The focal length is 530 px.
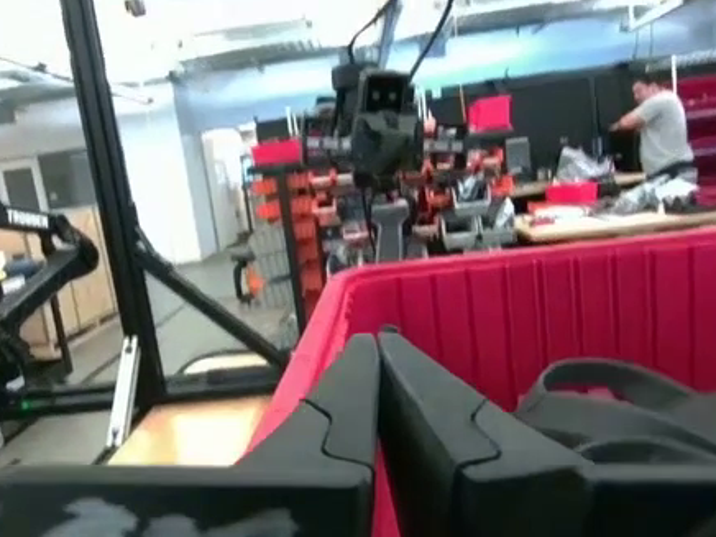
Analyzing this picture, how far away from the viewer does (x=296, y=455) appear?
0.192 feet

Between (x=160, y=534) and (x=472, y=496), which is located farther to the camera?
(x=472, y=496)

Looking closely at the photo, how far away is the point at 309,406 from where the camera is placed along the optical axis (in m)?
0.072

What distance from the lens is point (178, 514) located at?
0.034m

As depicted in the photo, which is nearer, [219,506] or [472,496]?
[219,506]

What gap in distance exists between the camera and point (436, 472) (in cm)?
6.6

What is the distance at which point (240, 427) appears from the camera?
55.2 centimetres

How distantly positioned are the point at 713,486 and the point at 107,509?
40 millimetres

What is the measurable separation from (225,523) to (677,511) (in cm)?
3.0

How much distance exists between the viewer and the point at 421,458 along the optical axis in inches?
2.85

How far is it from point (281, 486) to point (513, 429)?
41mm

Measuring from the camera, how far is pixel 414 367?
86 millimetres

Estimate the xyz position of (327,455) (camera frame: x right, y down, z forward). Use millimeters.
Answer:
(-3, 21, 59)

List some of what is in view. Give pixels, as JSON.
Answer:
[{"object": "bin", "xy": [713, 309]}]

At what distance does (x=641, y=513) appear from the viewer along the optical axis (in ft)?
0.120

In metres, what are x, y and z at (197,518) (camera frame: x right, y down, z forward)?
(-0.011, 0.017, 0.034)
